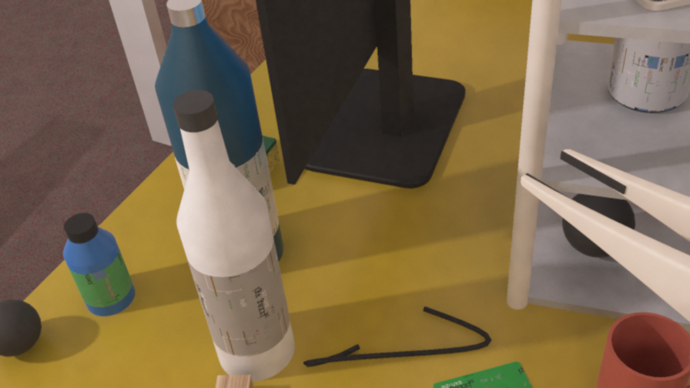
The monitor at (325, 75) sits 78.6 centimeters from the camera.
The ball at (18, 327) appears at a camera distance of 77.6 centimeters.
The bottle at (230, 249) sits 64.2 centimeters from the camera.
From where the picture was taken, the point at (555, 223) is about 87.0 centimeters away.
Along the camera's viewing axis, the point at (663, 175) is 68.5 centimeters out.
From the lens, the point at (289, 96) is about 71.1 centimeters away.
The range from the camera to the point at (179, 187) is 98.1 centimeters.
